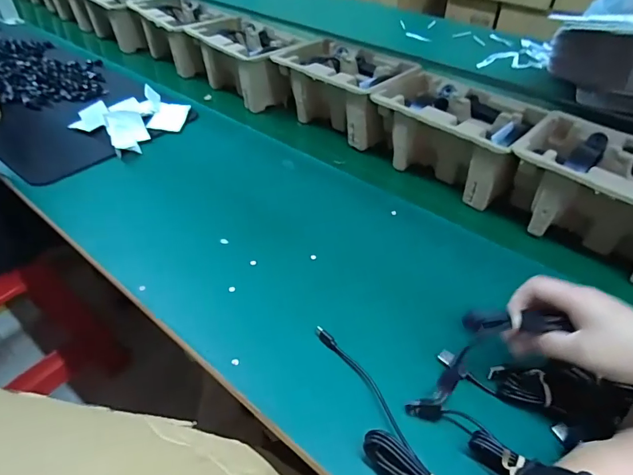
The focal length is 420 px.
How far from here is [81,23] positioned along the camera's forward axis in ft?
3.631

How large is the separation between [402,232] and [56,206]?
1.539 ft

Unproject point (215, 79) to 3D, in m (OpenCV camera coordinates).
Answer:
(-0.208, -0.325, 0.870)

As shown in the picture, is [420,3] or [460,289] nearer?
[460,289]

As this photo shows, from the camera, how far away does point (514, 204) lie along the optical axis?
0.599 m

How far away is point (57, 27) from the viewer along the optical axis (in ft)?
4.101

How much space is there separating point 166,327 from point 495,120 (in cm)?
51.4

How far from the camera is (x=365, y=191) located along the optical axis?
0.621 m

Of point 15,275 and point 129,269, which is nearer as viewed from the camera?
point 129,269

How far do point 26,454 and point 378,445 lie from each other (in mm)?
305

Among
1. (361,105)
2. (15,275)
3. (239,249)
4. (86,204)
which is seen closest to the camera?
(239,249)

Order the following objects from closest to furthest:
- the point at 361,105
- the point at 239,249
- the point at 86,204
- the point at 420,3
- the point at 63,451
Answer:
the point at 63,451
the point at 239,249
the point at 86,204
the point at 361,105
the point at 420,3

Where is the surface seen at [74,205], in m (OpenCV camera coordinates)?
(-0.332, -0.044, 0.579)

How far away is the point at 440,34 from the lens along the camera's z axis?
1162 millimetres

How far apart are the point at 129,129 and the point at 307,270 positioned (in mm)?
406

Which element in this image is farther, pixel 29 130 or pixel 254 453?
pixel 29 130

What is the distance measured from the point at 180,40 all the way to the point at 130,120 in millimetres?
263

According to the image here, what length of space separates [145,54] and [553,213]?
3.195ft

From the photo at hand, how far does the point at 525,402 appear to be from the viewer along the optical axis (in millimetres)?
375

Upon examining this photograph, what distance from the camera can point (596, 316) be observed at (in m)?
0.312

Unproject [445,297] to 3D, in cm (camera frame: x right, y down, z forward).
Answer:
(14.6, 6.8, 47.6)

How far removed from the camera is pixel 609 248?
1.685 ft

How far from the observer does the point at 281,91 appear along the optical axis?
33.36 inches
